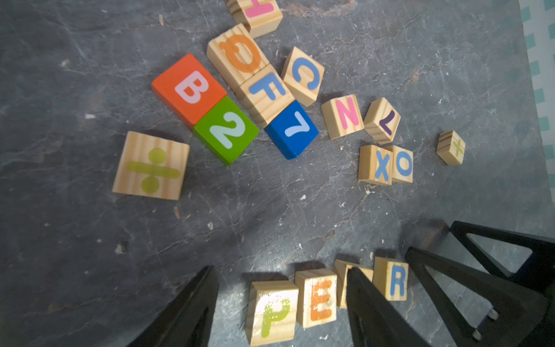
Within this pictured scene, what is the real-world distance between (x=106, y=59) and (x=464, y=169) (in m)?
0.39

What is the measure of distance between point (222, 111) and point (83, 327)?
0.13 metres

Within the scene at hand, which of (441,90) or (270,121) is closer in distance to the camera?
(270,121)

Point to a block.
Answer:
[341,282]

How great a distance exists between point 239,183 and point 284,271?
0.231 ft

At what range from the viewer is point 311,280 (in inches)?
5.38

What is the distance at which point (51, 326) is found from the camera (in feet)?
0.30

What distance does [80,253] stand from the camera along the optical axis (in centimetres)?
9.9

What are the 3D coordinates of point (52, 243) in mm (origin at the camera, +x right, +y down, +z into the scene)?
(-112, 34, 95)

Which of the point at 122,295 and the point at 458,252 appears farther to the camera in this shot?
the point at 458,252

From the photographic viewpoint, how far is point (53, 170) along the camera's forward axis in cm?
9.8

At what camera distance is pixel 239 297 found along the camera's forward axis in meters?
0.13

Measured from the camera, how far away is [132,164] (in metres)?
0.10

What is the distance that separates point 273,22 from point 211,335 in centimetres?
20.5

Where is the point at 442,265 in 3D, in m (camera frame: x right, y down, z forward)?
(0.140, 0.078, 0.167)

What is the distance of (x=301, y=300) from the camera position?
0.14 metres

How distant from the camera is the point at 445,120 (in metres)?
0.26
